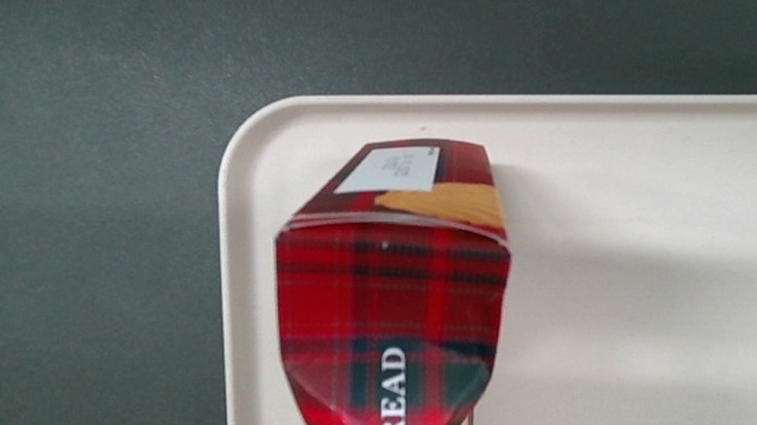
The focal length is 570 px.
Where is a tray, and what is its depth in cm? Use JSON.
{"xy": [693, 306], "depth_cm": 22.5}
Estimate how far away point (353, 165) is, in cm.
13.6
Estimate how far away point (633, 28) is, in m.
0.220
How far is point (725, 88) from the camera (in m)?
0.221
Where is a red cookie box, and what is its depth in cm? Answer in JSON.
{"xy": [395, 306], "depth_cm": 9.7}
